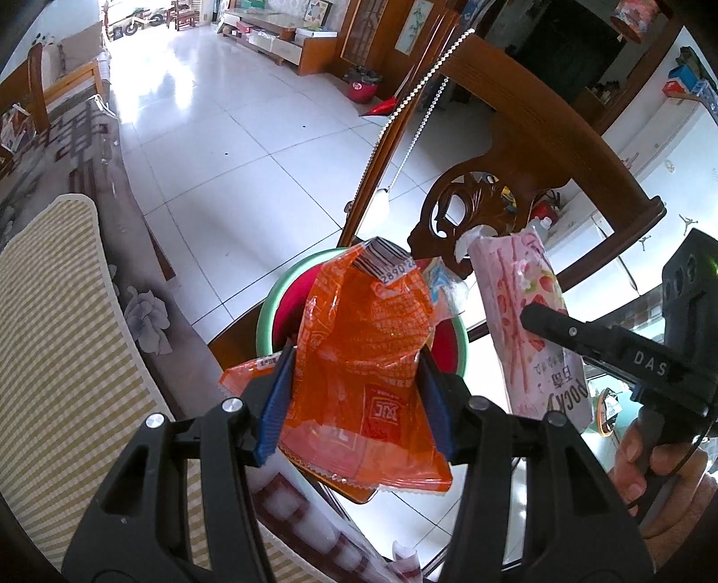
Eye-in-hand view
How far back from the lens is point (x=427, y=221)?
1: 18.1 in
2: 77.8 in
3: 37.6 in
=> 1
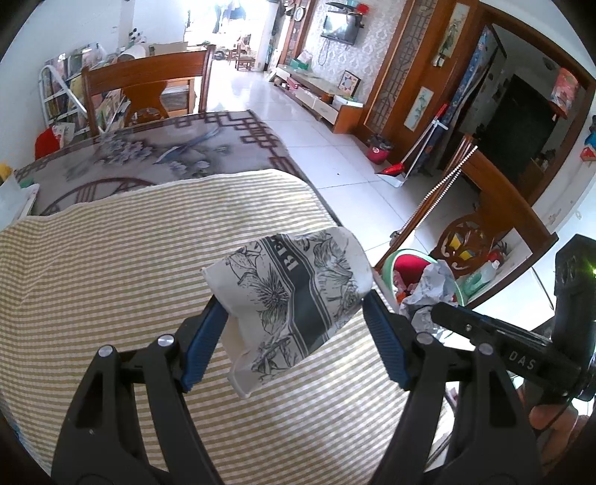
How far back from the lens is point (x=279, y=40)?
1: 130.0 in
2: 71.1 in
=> 1
